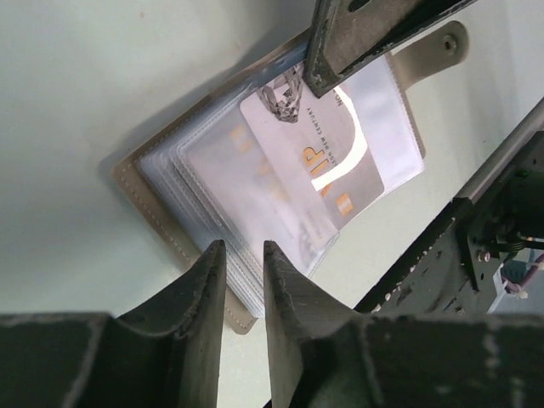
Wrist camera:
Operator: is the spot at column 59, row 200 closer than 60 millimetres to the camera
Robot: no
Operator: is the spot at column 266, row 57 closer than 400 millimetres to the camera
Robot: yes
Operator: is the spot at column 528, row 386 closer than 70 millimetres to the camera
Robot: yes
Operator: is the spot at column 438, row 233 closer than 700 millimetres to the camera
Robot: yes
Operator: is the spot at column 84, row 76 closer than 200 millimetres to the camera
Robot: yes
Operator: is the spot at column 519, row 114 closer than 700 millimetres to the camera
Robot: yes
